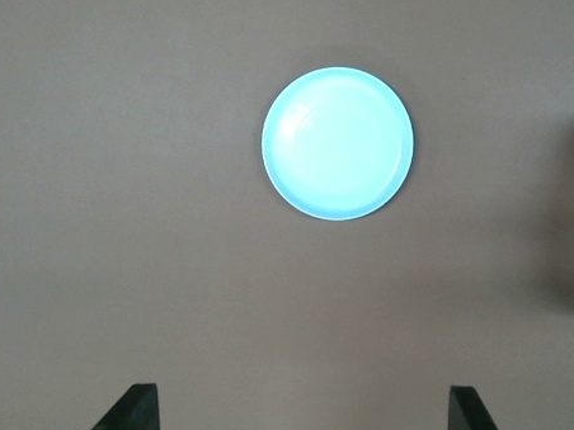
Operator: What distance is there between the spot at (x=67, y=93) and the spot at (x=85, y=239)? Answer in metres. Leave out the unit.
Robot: 0.190
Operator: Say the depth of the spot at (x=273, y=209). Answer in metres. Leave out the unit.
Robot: 0.640
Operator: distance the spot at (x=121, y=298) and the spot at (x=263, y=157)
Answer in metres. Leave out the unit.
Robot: 0.276
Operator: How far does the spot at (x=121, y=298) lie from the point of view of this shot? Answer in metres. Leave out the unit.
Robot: 0.685
